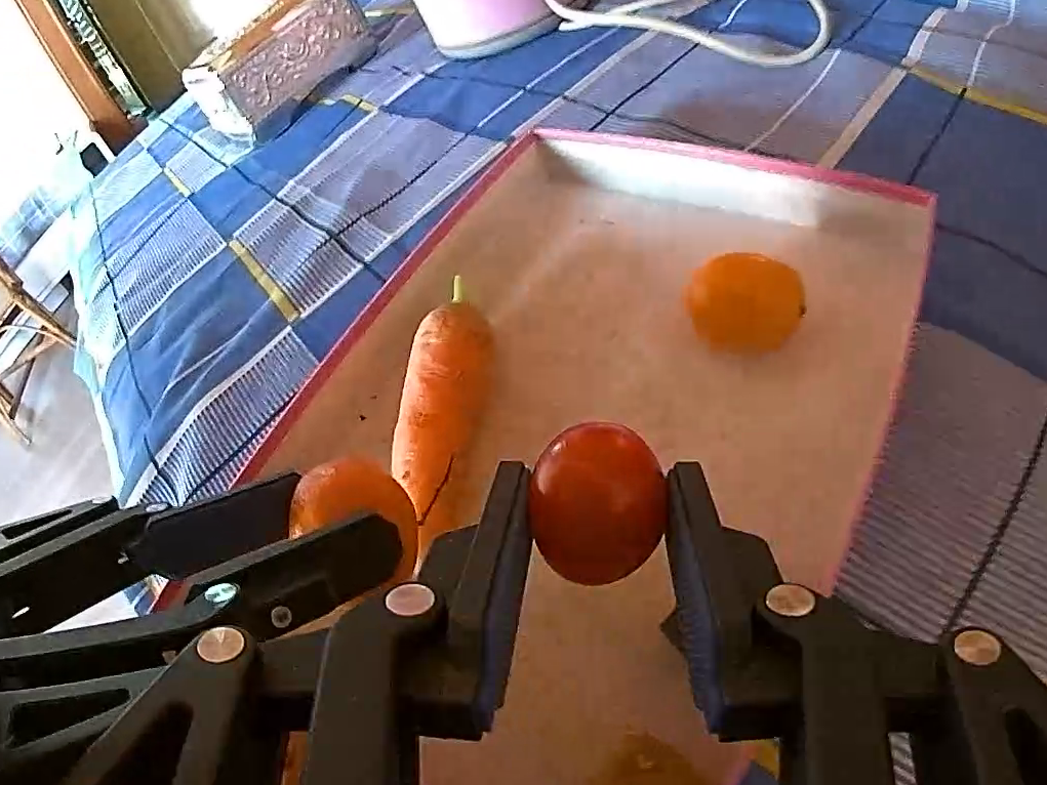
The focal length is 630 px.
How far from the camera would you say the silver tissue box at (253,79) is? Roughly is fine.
Roughly 475 mm.
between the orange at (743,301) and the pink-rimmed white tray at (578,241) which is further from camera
the pink-rimmed white tray
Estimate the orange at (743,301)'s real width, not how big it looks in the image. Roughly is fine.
Probably around 39 mm.
